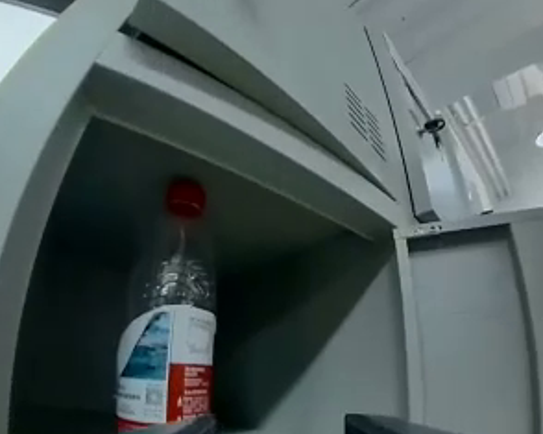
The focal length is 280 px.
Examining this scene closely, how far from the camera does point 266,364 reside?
32.9 cm

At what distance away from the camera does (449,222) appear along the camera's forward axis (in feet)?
0.712

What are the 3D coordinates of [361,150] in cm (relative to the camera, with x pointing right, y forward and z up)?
(7.5, 23.5, 5.8)

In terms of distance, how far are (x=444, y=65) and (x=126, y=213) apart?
193.0 cm

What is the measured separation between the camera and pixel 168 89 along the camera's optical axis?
0.138 m

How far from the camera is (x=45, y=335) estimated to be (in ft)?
1.077

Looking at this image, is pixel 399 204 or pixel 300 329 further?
pixel 300 329

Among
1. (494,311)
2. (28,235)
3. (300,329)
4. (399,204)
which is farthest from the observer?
(300,329)

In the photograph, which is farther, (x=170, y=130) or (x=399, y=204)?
(x=399, y=204)

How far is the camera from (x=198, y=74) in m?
0.155

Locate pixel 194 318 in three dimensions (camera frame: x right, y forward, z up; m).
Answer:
(-0.049, 0.163, -0.062)

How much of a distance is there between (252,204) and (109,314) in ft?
1.072

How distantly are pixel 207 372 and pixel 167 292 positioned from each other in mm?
58

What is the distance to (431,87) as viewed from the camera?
5.064ft

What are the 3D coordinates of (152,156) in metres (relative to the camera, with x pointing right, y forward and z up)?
(-0.089, 0.208, 0.048)

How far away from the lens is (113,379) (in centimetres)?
35.5

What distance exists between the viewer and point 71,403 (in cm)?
30.3

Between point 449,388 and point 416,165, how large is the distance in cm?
24.7

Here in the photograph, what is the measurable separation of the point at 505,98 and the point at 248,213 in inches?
207.47

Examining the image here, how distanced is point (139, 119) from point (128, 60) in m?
0.030

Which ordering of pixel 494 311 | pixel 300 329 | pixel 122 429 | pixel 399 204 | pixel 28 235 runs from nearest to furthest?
pixel 28 235 < pixel 122 429 < pixel 494 311 < pixel 399 204 < pixel 300 329

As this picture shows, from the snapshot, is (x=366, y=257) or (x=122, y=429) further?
(x=366, y=257)

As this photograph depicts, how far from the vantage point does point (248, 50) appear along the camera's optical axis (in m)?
0.162
